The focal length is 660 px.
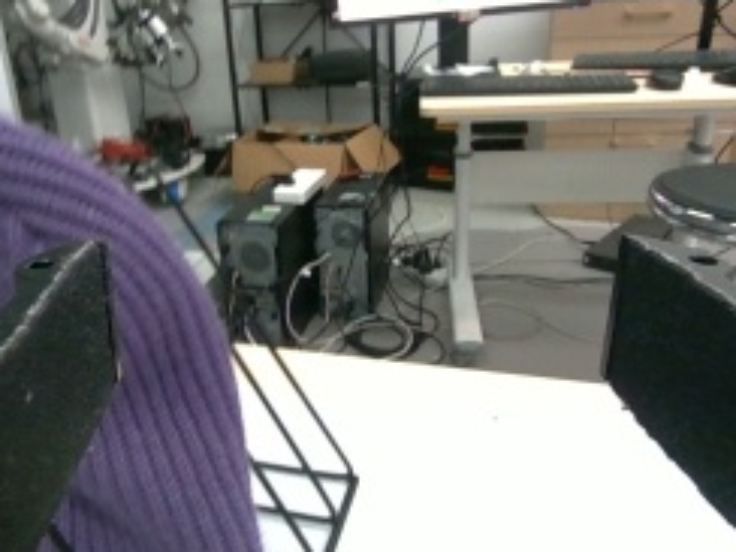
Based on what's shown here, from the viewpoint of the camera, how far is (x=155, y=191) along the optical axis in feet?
9.332

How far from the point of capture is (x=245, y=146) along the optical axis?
2.613 metres

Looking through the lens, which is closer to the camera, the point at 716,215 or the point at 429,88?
the point at 716,215

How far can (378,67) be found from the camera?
2.916 m

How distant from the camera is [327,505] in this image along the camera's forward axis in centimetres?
33.3

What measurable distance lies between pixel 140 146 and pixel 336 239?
1.468m

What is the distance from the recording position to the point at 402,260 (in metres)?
2.151

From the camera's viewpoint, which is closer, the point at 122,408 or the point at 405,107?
the point at 122,408

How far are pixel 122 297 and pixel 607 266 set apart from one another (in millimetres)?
2087

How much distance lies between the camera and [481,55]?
2884 mm

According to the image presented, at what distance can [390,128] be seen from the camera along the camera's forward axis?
2862 mm

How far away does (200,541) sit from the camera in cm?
20.2

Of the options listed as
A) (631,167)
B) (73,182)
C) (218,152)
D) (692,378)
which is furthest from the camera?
(218,152)

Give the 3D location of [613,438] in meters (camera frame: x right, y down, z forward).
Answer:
(0.139, 0.093, 0.397)

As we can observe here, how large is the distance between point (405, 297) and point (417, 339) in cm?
24.6

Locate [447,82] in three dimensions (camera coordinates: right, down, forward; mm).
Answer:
(177, -437, 1495)

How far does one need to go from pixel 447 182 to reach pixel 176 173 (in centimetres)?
121.3
